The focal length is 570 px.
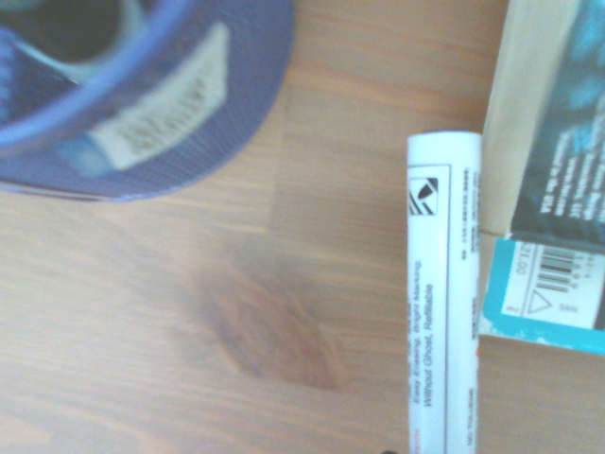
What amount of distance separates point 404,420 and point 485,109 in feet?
0.339

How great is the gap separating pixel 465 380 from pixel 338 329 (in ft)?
0.198

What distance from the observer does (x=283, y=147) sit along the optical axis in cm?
17.7

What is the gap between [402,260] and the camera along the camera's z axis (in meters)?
0.184

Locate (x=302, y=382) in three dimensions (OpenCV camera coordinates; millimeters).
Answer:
(0, 52, 186)

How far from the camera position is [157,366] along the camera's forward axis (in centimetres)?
18.3

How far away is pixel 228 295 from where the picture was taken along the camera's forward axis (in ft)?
0.597

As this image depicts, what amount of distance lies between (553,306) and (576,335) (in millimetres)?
11

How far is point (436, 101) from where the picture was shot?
0.587ft

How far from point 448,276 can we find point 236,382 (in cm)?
8.8

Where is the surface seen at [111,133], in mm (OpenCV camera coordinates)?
(-30, -14, 90)

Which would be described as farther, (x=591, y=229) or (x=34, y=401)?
(x=34, y=401)

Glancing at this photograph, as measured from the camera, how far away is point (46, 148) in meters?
0.082

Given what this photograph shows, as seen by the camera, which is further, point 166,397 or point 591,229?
point 166,397

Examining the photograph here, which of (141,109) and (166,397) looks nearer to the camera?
(141,109)

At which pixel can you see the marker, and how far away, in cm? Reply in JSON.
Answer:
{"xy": [444, 285], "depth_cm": 12.7}

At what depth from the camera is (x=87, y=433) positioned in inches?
7.27

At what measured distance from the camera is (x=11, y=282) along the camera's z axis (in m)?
0.178
